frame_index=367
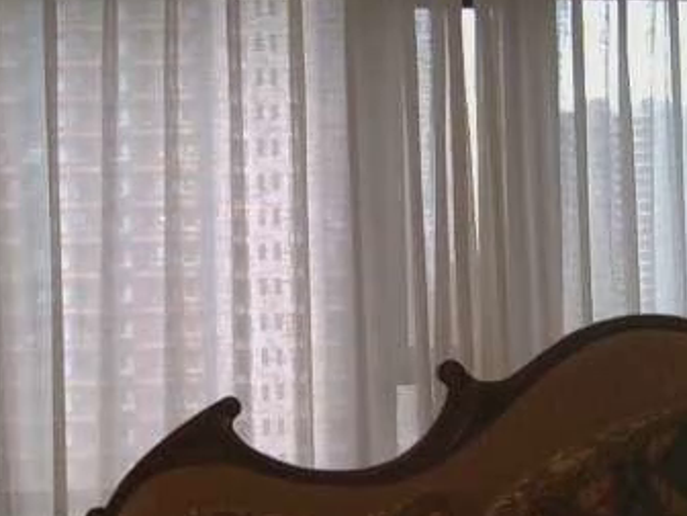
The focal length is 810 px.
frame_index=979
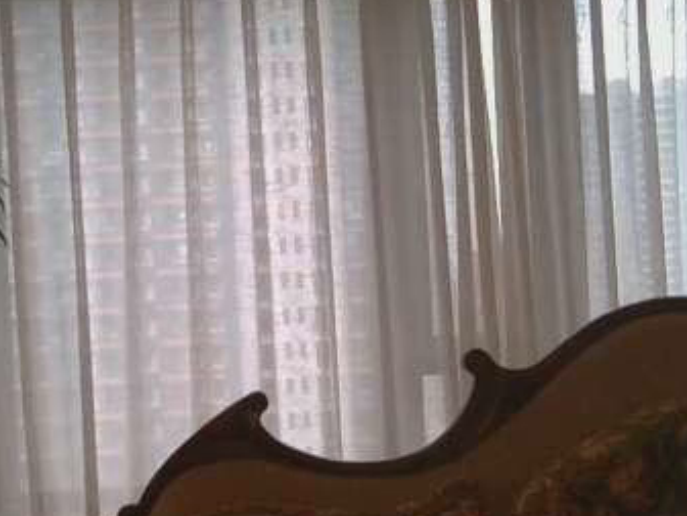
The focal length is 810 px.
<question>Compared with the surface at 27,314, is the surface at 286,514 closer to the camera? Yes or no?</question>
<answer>yes</answer>
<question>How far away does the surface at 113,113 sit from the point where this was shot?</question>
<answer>255 centimetres</answer>
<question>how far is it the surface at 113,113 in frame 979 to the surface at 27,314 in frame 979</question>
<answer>68 centimetres</answer>
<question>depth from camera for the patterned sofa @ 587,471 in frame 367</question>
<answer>174 centimetres</answer>
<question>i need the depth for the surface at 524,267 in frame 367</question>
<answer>268 centimetres</answer>
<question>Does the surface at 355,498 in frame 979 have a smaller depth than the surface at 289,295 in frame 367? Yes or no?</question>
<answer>yes</answer>
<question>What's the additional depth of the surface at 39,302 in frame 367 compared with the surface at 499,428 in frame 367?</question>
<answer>47 centimetres</answer>
